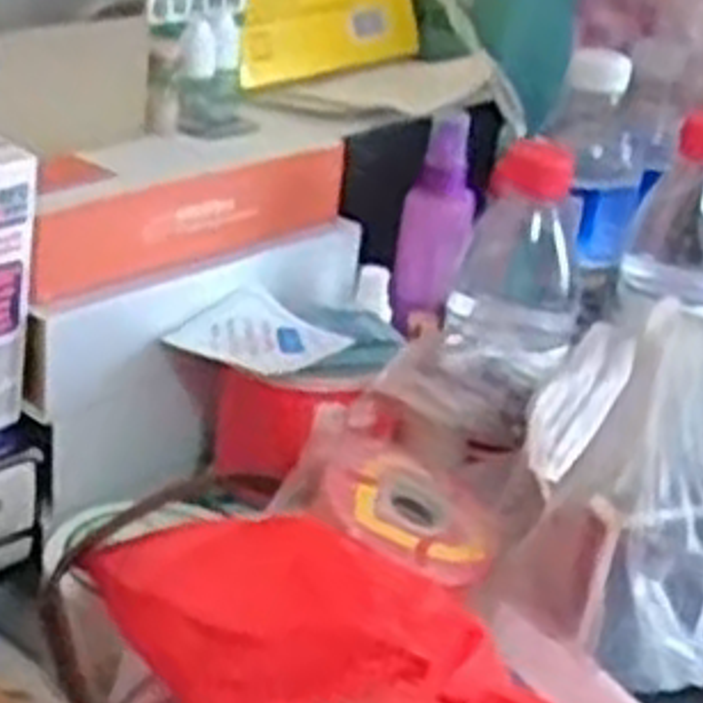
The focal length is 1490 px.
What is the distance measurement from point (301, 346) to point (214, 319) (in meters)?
0.04

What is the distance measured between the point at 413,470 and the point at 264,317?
10.7cm

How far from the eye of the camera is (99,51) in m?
0.69

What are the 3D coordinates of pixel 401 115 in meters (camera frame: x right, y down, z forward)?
(0.026, -0.122, 0.783)

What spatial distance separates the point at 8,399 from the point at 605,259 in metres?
0.36

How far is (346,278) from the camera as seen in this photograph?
74.6 cm

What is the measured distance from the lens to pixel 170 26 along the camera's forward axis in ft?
2.40

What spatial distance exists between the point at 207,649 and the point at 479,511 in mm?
194

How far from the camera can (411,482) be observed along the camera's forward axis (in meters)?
0.65

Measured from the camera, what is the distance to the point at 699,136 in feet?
2.71

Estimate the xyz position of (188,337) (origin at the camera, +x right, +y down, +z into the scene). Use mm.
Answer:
(-73, -6, 672)

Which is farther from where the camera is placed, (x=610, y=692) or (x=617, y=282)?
(x=617, y=282)

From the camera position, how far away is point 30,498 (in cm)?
65.1

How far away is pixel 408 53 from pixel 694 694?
0.42m

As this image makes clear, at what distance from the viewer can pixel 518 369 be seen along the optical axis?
680 mm

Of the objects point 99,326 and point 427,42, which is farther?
point 427,42

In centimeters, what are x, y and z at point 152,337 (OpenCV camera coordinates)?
(-8.9, -0.6, 66.5)

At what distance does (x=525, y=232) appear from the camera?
74.2 cm

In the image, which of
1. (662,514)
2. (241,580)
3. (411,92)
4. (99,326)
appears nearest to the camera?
(241,580)

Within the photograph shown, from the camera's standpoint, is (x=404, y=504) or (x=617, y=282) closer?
(x=404, y=504)

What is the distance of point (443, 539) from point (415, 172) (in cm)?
22.2

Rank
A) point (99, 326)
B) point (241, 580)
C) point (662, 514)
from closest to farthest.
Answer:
point (241, 580), point (662, 514), point (99, 326)

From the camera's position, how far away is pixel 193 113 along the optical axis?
0.74 meters
